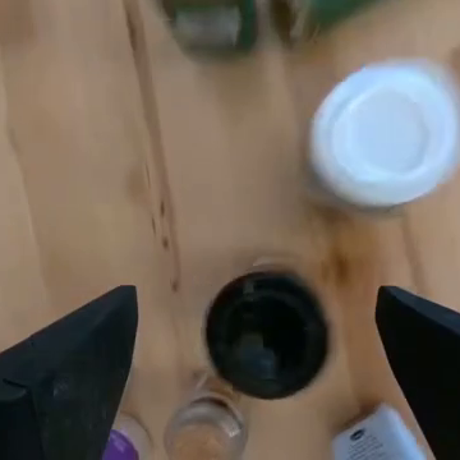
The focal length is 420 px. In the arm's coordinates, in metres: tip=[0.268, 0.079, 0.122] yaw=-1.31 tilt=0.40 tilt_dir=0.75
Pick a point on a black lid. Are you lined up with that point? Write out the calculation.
Black lid: at (267, 331)
Spot straight below the gripper: (269, 287)
Gap right in the picture ≈ -0.001 m
Gap up in the picture ≈ -0.014 m
Picture right, in the arm's axes = (cos(yaw), sin(yaw)) = (cos(-1.31), sin(-1.31)) = (0.258, -0.966)
Picture up, in the arm's axes = (-sin(yaw), cos(yaw)) = (0.966, 0.258)
Move = gap right × picture right + gap up × picture up = -0.001 × (0.258, -0.966) + (-0.014) × (0.966, 0.258) = (-0.014, -0.003) m
Goal = tip + move = (0.268, 0.079) + (-0.014, -0.003) = (0.254, 0.076) m
Length of the move = √((-0.014)² + (-0.003)²) = 0.014 m
Lined up (within 0.02 m)? 0.014 < 0.02, so yes
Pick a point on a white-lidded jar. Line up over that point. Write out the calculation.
White-lidded jar: at (389, 141)
Spot straight below the gripper: (269, 287)
Gap right in the picture ≈ 0.036 m
Gap up in the picture ≈ 0.046 m
Picture right, in the arm's axes = (cos(yaw), sin(yaw)) = (cos(-1.31), sin(-1.31)) = (0.258, -0.966)
Picture up, in the arm's axes = (-sin(yaw), cos(yaw)) = (0.966, 0.258)
Move = gap right × picture right + gap up × picture up = 0.036 × (0.258, -0.966) + 0.046 × (0.966, 0.258) = (0.054, -0.023) m
Goal = tip + move = (0.268, 0.079) + (0.054, -0.023) = (0.322, 0.056) m
Length of the move = √(0.054² + (-0.023)²) = 0.059 m
Lined up before the move (within 0.02 m)? 0.059 ≥ 0.02, so no
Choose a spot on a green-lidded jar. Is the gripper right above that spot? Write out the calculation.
Green-lidded jar: at (214, 24)
Spot straight below the gripper: (269, 287)
Gap right in the picture ≈ -0.033 m
Gap up in the picture ≈ 0.123 m
Picture right, in the arm's axes = (cos(yaw), sin(yaw)) = (cos(-1.31), sin(-1.31)) = (0.258, -0.966)
Picture up, in the arm's axes = (-sin(yaw), cos(yaw)) = (0.966, 0.258)
Move = gap right × picture right + gap up × picture up = -0.033 × (0.258, -0.966) + 0.123 × (0.966, 0.258) = (0.110, 0.064) m
Goal = tip + move = (0.268, 0.079) + (0.110, 0.064) = (0.378, 0.143) m
Length of the move = √(0.110² + 0.064²) = 0.127 m
Lined up (within 0.02 m)? 0.127 ≥ 0.02, so no
